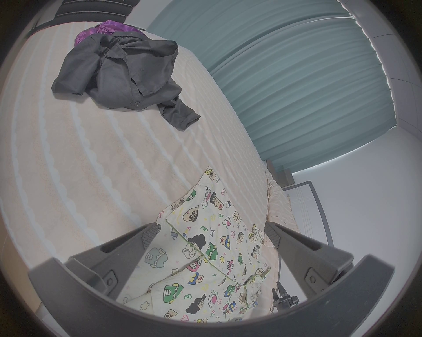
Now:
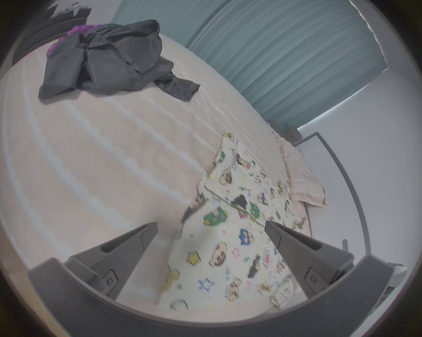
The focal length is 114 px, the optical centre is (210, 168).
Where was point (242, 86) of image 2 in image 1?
[249, 121]
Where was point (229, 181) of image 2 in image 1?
[193, 219]
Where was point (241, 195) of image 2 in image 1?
[201, 235]
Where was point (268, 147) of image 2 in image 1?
[253, 188]
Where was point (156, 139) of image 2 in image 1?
[135, 164]
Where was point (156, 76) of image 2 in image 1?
[158, 100]
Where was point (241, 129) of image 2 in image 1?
[228, 167]
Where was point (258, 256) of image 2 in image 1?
[204, 296]
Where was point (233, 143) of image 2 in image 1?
[212, 181]
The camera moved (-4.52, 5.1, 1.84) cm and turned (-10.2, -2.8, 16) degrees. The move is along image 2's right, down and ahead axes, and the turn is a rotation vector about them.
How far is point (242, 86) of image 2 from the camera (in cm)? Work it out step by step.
Same point in image 1: (249, 121)
Lens distortion: too large to triangulate
Depth by eye ≈ 114.3 cm
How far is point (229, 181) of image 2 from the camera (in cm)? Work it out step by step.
Same point in image 1: (193, 219)
Lens distortion: small
With the camera's turn undone = (193, 219) rotated by (10.2, 2.8, -16) degrees = (210, 198)
Shift in x = 210 − 229 = -19 px
Pixels from centre = 210 − 210 = 0 px
Depth = (focal length × move right − pixels from centre × move ahead) ÷ shift = (114 × (-4.52) − 0 × 1.84) ÷ (-19) = (-515.28 − 0) ÷ (-19) = -515.28 ÷ (-19) = 27.1 cm
